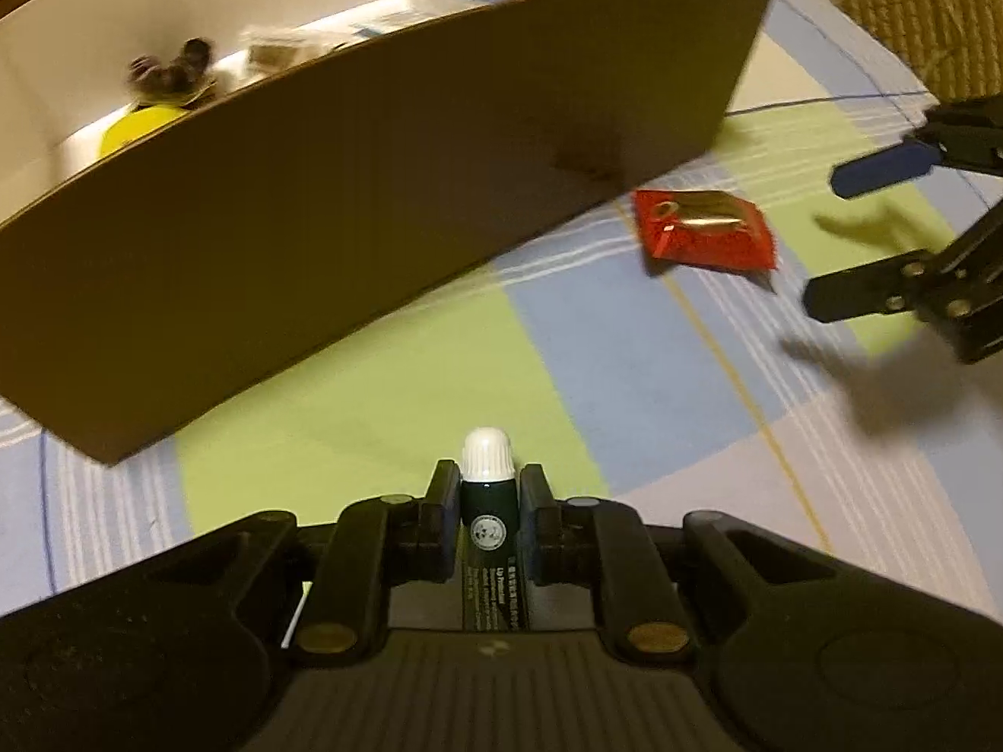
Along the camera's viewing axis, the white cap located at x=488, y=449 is 14.8cm out.
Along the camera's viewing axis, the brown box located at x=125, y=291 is 13.4cm out.
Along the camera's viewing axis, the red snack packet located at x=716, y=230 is 22.6cm out.
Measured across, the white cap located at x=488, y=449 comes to 1.3cm.
